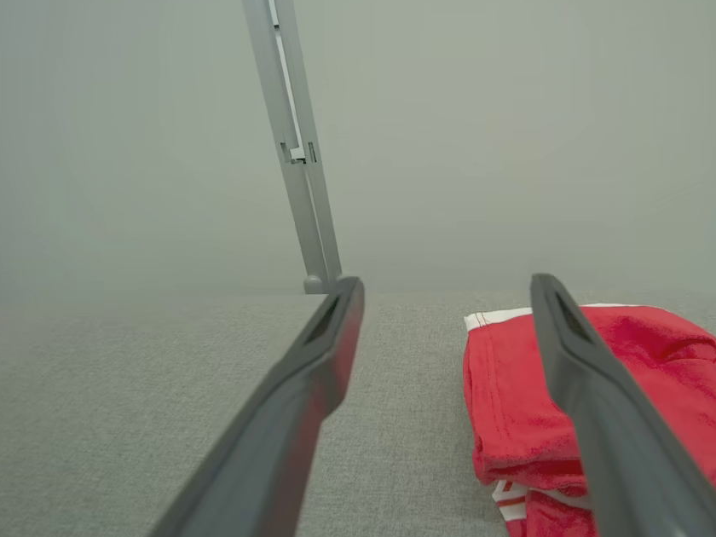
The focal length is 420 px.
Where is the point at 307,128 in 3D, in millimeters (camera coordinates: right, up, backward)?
(-85, 244, -748)

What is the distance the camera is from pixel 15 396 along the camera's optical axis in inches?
17.09

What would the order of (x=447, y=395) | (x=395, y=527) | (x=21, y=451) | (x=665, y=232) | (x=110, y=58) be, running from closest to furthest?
(x=395, y=527)
(x=447, y=395)
(x=21, y=451)
(x=665, y=232)
(x=110, y=58)

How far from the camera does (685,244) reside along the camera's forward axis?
2.134ft

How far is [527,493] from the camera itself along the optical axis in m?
0.237

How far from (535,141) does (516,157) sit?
1.52 inches

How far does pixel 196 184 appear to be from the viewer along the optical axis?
854 mm

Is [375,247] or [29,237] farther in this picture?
[29,237]

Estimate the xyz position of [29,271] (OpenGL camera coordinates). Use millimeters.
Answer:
(-736, -5, -1065)

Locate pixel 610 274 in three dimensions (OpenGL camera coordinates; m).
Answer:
(0.463, -0.013, -0.710)

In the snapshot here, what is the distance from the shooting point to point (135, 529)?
0.283 m

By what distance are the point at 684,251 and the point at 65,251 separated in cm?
125.0

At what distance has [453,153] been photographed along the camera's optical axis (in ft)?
2.280

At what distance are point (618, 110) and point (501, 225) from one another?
263mm

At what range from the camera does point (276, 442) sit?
70mm

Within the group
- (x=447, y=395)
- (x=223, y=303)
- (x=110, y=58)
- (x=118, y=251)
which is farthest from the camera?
(x=118, y=251)

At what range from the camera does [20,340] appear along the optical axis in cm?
54.3

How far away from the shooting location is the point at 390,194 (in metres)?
0.760

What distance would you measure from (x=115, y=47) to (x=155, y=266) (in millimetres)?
423

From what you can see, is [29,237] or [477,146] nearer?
[477,146]

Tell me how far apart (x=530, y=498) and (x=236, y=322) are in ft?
1.185

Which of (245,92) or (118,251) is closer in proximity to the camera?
(245,92)

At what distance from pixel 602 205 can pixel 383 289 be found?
0.437m
